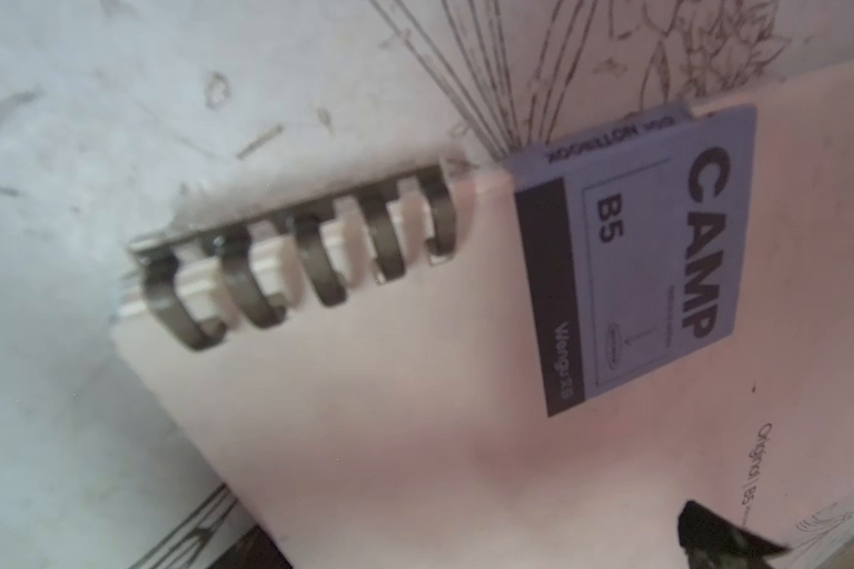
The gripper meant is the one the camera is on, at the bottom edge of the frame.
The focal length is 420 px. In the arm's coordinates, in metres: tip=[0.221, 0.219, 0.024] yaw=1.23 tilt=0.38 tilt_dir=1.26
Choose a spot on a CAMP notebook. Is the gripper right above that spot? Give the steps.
CAMP notebook: pixel (479, 425)
Spot straight below the gripper: (471, 505)
Error right in the image ≈ 0.001 m
Error up in the image ≈ 0.024 m
Image right, in the arm's axes = (cos(yaw), sin(yaw)) = (cos(1.23), sin(1.23)) = (0.334, 0.942)
Image up, in the arm's axes = (-sin(yaw), cos(yaw)) = (-0.942, 0.334)
Move = error right × image right + error up × image up = 0.001 × (0.334, 0.942) + 0.024 × (-0.942, 0.334) = (-0.022, 0.009) m
Target = tip + move = (0.221, 0.219) + (-0.022, 0.009) = (0.199, 0.228) m
Length of the move = √((-0.022)² + 0.009²) = 0.024 m
Lined up (within 0.02 m)? 0.024 ≥ 0.02, so no
